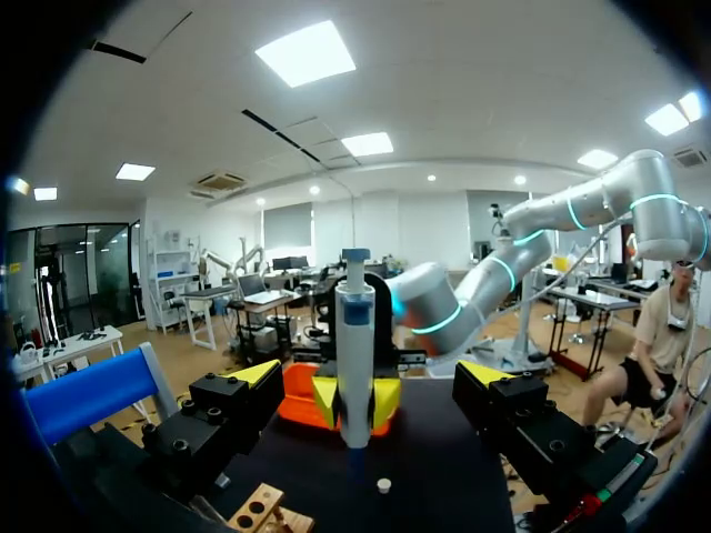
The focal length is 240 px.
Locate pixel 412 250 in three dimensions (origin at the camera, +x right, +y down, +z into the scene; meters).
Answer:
(1.013, -0.595, 5.111)

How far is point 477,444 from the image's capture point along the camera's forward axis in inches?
13.79

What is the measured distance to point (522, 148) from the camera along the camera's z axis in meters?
2.488

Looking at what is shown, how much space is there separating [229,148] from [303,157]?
1.145 m

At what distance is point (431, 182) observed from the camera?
442.1 centimetres

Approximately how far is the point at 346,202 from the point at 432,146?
2857 mm

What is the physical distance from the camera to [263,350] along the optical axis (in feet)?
7.975

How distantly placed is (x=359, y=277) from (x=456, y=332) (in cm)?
29.6

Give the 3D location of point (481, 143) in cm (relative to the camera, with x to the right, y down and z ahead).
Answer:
(159.5, -185.9, 261.4)

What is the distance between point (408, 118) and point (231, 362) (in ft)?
11.169

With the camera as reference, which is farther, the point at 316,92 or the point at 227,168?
the point at 227,168

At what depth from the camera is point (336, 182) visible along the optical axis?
13.993ft

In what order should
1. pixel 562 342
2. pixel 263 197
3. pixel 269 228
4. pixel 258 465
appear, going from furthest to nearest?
pixel 269 228
pixel 263 197
pixel 562 342
pixel 258 465

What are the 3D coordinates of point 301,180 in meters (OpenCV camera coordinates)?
(-1.159, -1.730, 3.846)

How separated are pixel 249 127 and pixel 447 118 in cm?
219.9

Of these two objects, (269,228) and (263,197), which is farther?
(269,228)

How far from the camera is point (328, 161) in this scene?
11.089 ft

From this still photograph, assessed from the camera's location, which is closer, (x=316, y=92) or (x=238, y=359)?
(x=316, y=92)

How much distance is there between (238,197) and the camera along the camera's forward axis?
4162mm

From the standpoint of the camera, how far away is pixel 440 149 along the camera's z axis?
2971 millimetres

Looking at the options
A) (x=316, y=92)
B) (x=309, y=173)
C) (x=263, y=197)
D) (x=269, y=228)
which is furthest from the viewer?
(x=269, y=228)

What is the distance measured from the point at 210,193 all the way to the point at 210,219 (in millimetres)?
960

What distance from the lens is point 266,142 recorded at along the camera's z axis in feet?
7.997
